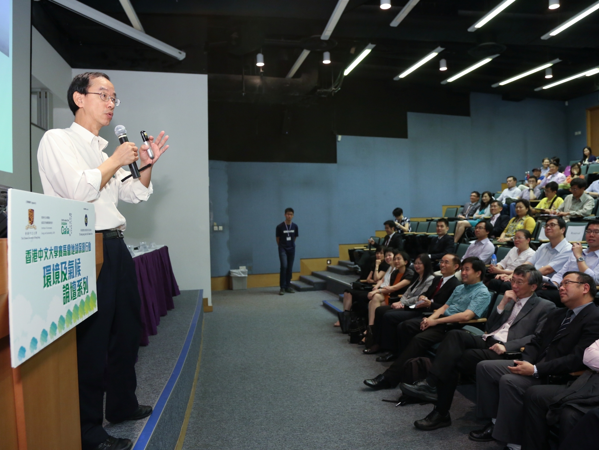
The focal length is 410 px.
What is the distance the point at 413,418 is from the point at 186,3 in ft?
16.4

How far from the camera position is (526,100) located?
1067 cm

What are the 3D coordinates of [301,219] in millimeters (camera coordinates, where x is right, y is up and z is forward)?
(41, 123, 8507)

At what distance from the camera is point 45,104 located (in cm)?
435

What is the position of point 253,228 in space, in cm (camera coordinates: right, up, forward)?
(-92, -7, 814)

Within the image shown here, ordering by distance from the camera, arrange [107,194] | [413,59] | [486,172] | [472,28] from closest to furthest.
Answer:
1. [107,194]
2. [472,28]
3. [413,59]
4. [486,172]

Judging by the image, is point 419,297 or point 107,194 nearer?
point 107,194

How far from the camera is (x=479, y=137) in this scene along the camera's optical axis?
10.2 metres

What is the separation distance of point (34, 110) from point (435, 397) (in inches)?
179

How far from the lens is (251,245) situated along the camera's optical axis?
8.11 m

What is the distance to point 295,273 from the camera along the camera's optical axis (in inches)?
334

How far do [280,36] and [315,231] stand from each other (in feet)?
12.7

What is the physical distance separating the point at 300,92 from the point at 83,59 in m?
3.64

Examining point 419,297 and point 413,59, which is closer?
point 419,297

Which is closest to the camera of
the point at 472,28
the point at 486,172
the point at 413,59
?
the point at 472,28

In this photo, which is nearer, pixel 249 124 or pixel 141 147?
pixel 141 147

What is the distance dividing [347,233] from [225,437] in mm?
6720

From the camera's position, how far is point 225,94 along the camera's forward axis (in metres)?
7.23

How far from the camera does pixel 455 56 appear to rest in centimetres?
777

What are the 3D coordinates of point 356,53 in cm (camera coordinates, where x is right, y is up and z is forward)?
(96, 287, 689)

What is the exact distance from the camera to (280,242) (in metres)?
7.38

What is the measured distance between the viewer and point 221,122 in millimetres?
7850

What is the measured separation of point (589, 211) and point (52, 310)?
246 inches
